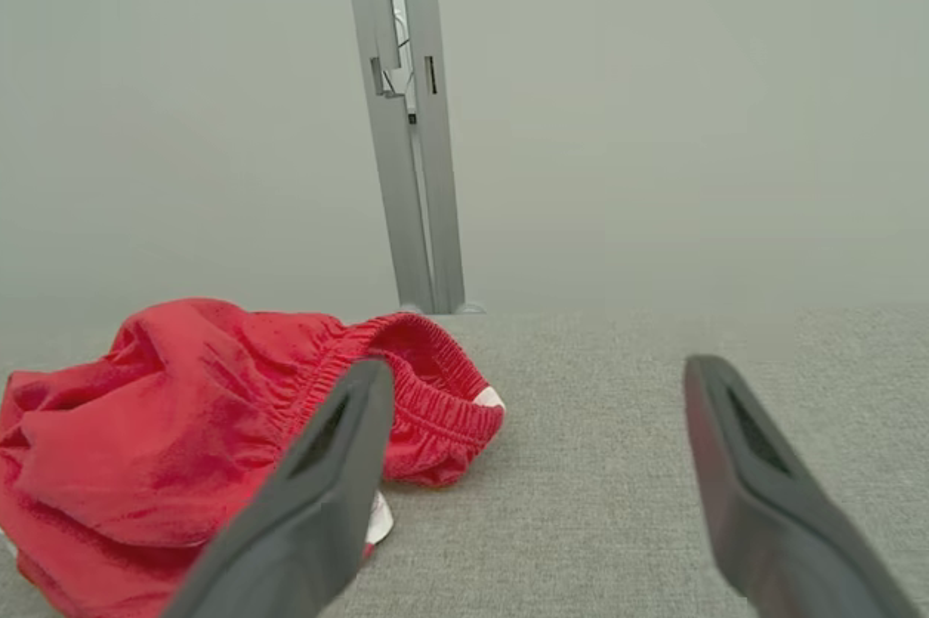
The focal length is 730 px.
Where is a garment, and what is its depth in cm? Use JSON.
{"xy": [145, 433], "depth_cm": 25.3}
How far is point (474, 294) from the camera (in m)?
0.80
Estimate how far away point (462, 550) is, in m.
0.28
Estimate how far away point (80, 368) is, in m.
0.30
